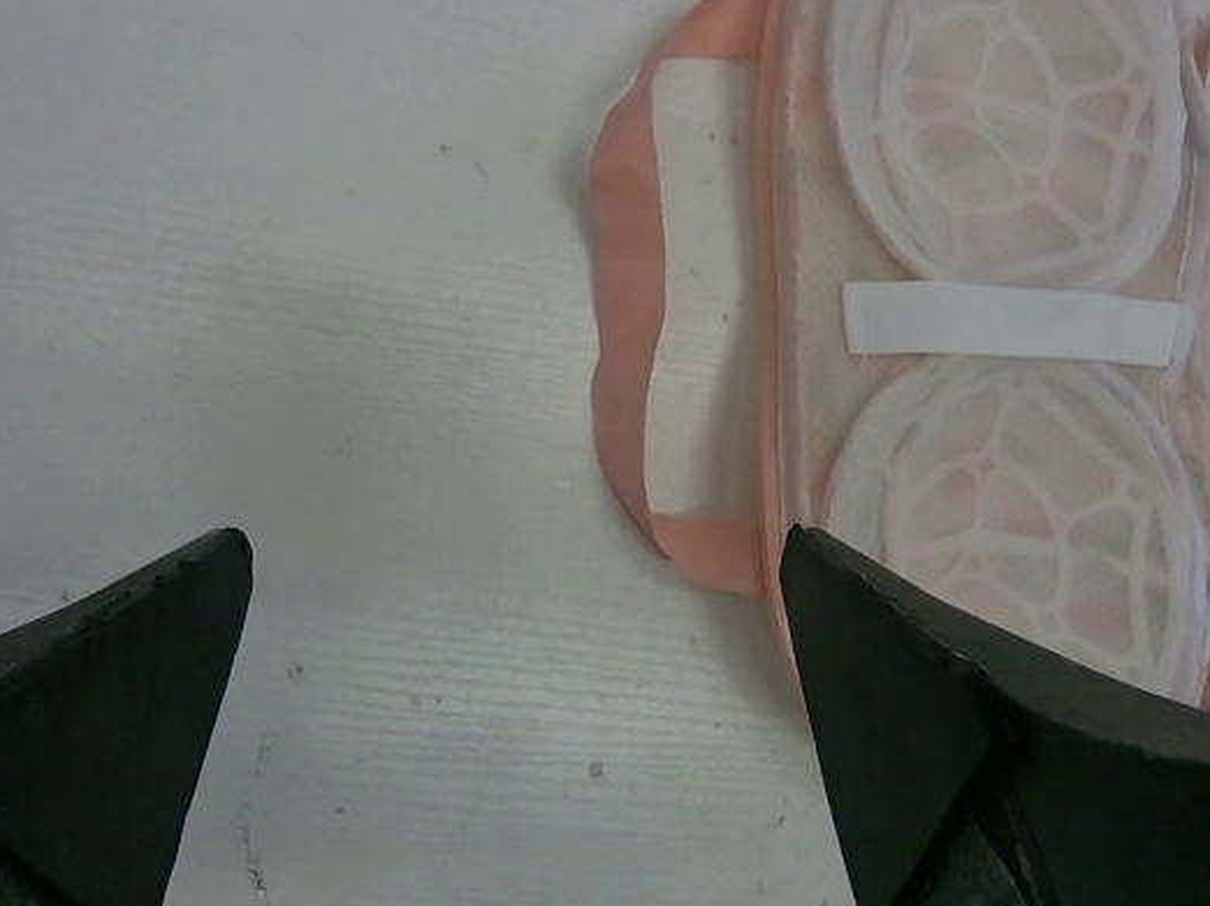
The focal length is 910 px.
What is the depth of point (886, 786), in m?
0.105
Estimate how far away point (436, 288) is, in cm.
25.9
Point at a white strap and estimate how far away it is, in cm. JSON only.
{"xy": [895, 316], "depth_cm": 29.0}
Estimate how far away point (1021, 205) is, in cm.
30.0
